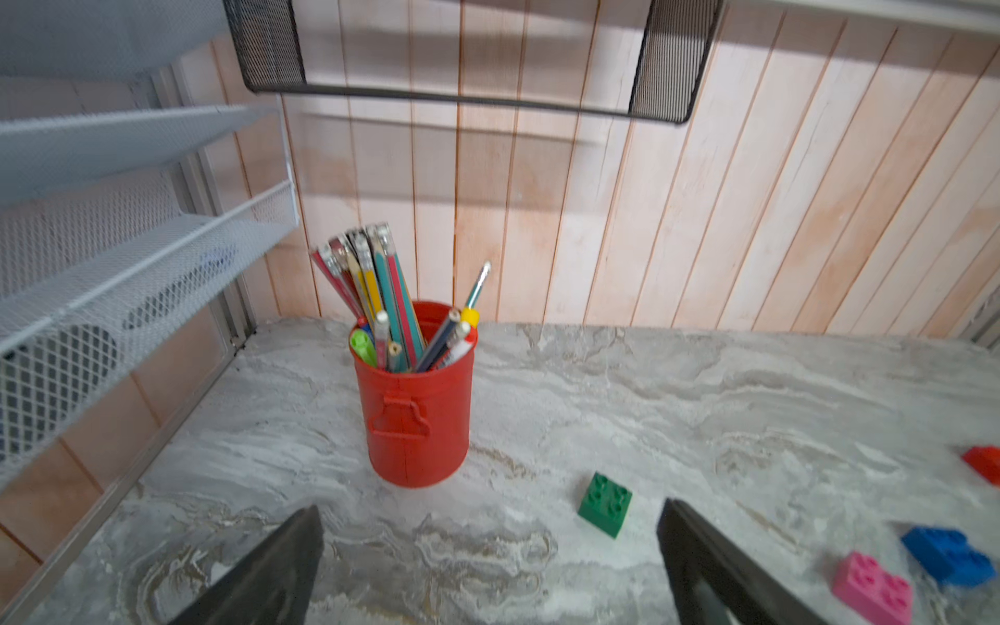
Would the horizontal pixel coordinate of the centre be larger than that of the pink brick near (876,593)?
no
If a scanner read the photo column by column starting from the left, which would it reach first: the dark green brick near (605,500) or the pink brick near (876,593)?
the dark green brick
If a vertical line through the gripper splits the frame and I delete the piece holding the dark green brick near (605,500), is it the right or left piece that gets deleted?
right
